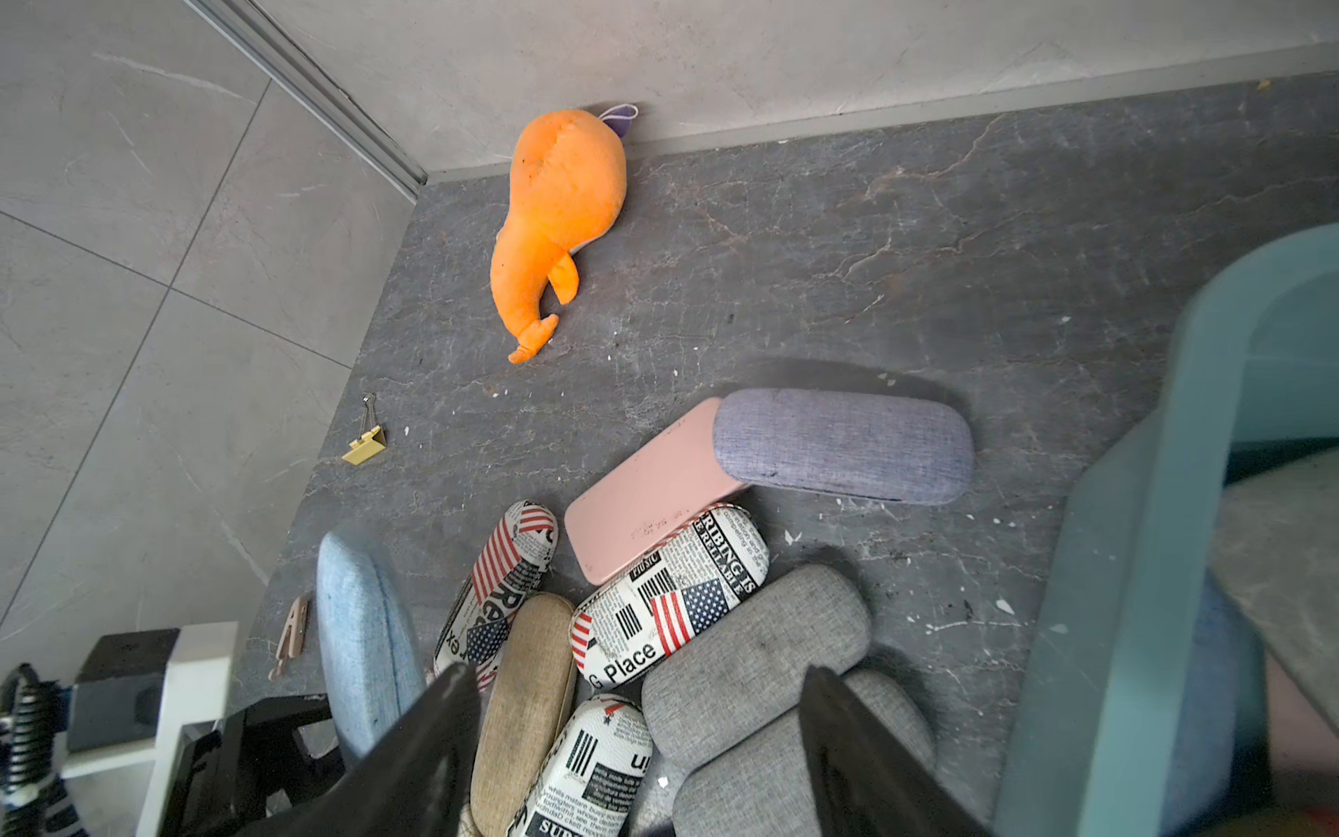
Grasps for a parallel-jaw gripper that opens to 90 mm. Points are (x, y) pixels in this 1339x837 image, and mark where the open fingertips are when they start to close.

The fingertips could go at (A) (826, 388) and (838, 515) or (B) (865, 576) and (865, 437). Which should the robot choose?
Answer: A

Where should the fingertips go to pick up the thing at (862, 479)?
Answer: [[836, 515], [838, 386]]

